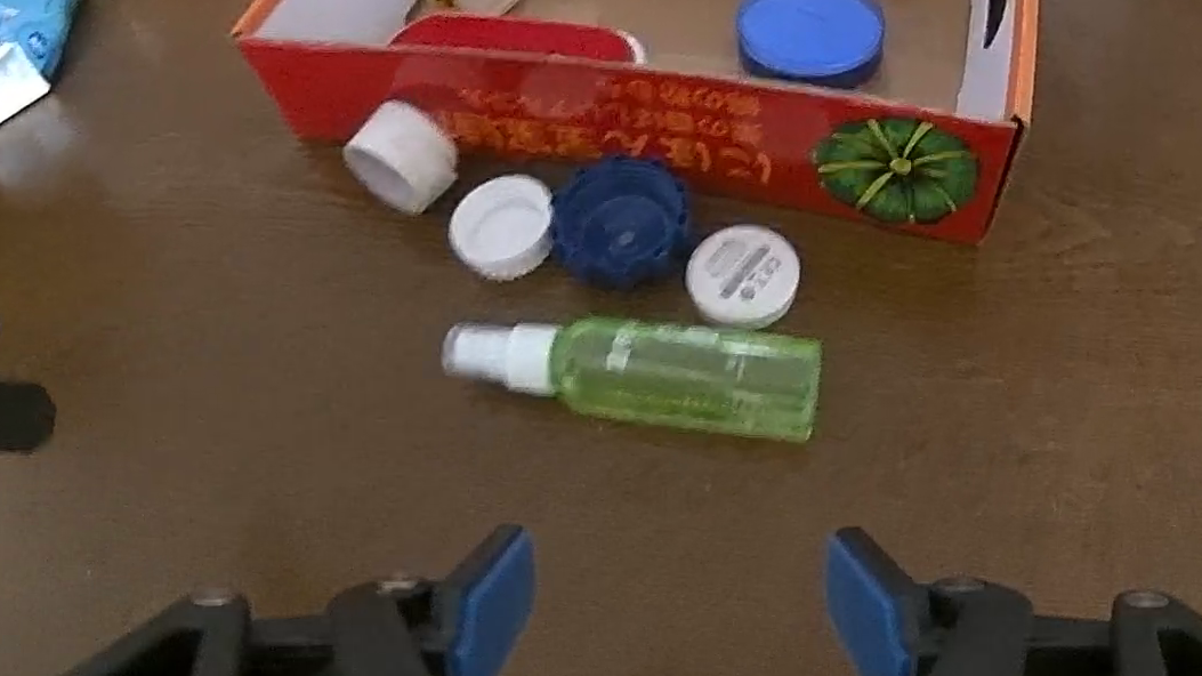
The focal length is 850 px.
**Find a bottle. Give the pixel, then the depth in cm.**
(656,378), 27.4 centimetres

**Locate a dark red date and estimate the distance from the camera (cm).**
dark red date not visible

